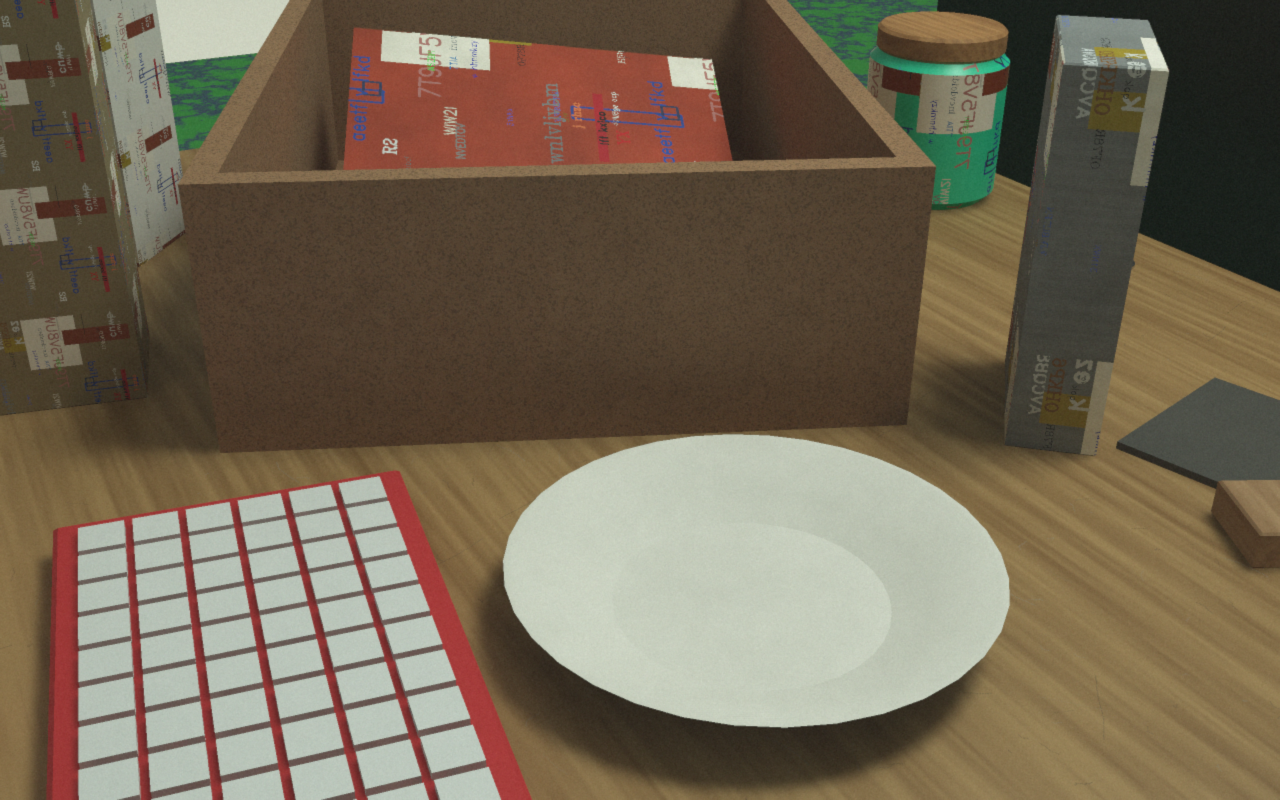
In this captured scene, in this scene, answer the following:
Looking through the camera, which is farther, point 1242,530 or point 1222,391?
point 1222,391

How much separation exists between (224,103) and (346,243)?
13.471ft

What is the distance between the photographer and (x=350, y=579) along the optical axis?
476mm

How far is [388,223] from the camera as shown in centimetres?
54.4

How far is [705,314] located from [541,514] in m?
0.12

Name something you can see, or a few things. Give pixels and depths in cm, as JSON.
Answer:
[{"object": "box", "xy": [1081, 229], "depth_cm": 54.4}, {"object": "plate", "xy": [756, 580], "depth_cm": 49.9}]

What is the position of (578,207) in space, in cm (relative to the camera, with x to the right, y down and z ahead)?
(-2.5, -7.7, 54.9)

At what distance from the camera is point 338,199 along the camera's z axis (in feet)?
1.76

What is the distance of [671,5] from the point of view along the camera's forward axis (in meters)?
0.90

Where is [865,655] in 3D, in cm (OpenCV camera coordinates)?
(7.6, 8.6, 46.1)

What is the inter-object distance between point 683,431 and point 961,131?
0.34 meters

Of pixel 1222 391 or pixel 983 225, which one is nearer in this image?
pixel 1222 391

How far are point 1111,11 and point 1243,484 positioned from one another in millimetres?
638

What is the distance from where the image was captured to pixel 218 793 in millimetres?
389

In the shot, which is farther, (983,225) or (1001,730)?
(983,225)

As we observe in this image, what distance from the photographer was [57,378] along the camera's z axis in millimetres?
612

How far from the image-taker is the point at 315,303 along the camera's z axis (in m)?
0.56

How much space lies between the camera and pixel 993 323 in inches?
27.87
